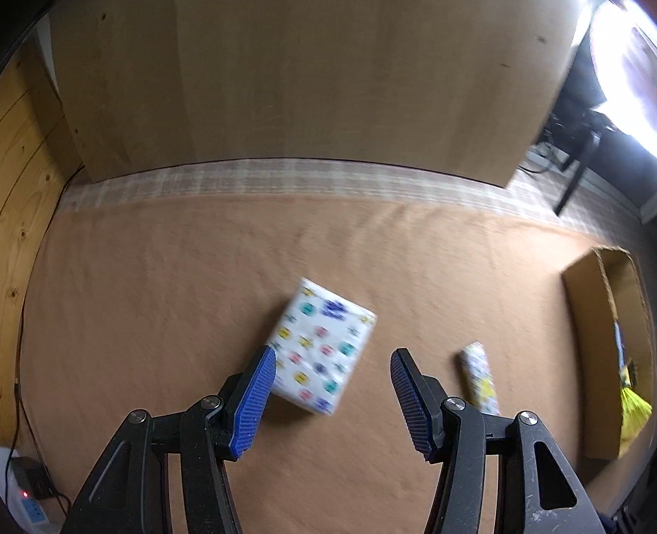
Operator: Estimate the distance between the camera and the small patterned tube.
Robot: 17.7 cm
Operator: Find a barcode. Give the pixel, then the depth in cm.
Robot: I can't see the barcode here.
Operator: Give the 3D distance separating point (337, 373) and point (415, 131).
Robot: 23.8 cm
Operator: How far does the camera sit from point (156, 220)?
Robot: 22.3 cm
